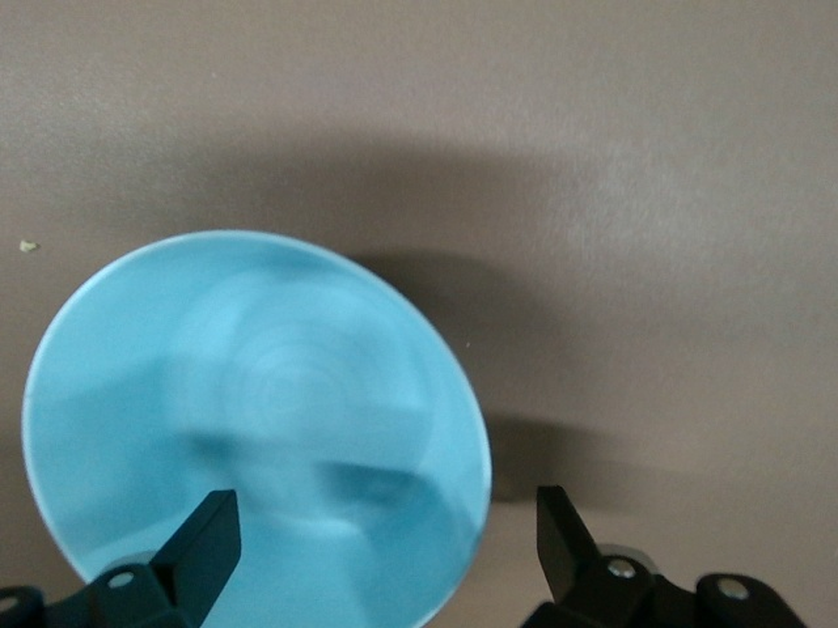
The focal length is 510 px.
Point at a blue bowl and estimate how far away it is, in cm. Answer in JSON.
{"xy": [257, 418], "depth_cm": 17.3}
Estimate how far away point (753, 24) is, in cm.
13.9
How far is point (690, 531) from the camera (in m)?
0.170
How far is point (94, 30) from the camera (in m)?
0.153
